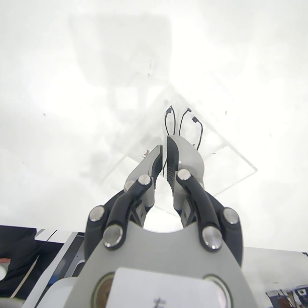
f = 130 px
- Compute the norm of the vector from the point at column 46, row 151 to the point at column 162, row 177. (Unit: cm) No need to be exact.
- 13 cm
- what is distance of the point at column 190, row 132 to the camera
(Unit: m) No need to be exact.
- 0.13 m
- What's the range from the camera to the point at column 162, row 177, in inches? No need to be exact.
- 7 in
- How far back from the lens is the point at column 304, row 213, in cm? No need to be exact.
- 21 cm
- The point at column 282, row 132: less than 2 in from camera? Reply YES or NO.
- NO
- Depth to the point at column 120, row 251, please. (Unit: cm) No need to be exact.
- 6 cm
